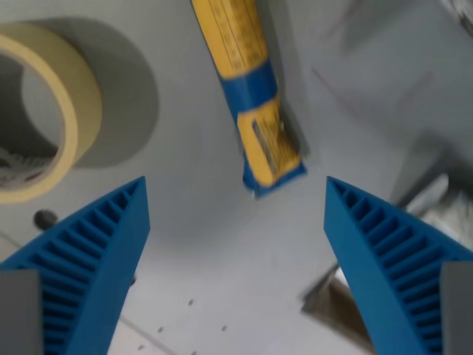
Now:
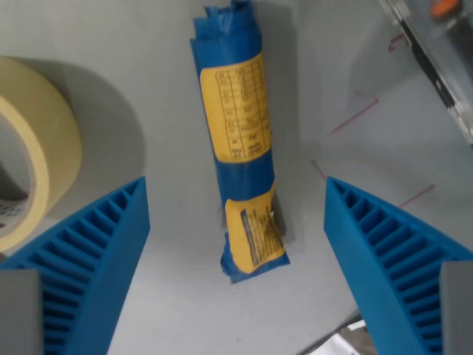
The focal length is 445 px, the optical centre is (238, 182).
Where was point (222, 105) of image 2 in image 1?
[216, 21]
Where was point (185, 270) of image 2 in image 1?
[213, 200]
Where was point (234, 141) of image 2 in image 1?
[233, 53]
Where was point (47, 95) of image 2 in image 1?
[62, 47]
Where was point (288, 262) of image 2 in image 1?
[305, 172]
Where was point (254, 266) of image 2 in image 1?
[273, 177]
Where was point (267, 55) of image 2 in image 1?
out of view
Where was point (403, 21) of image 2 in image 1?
out of view
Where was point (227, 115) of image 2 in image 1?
[222, 29]
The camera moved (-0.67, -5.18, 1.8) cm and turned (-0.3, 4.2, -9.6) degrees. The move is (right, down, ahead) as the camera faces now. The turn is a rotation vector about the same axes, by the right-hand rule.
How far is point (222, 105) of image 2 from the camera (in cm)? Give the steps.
Same point in image 1: (216, 21)
Lens distortion: small
With the camera's turn undone = (216, 21) rotated by (0.3, -4.2, 9.6) degrees = (211, 14)
Shift in y = 14 - 105 = -91 px
Pixels from centre = 14 - 182 = -168 px
Depth = (focal length * move down - pixels from centre * move ahead) / shift = (445 * (-5.18) - (-168) * 1.8) / (-91) = (-2305.1 - (-302.4)) / (-91) = -2002.7 / (-91) = 22.0 cm
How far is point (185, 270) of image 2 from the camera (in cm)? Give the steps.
Same point in image 1: (213, 200)
Lens distortion: small
With the camera's turn undone = (213, 200) rotated by (0.3, -4.2, 9.6) degrees = (178, 191)
Shift in y = 191 - 270 = -79 px
Pixels from centre = 191 - 182 = 9 px
Depth = (focal length * move down - pixels from centre * move ahead) / shift = (445 * (-5.18) - 9 * 1.8) / (-79) = (-2305.1 - 16.2) / (-79) = -2321.3 / (-79) = 29.4 cm
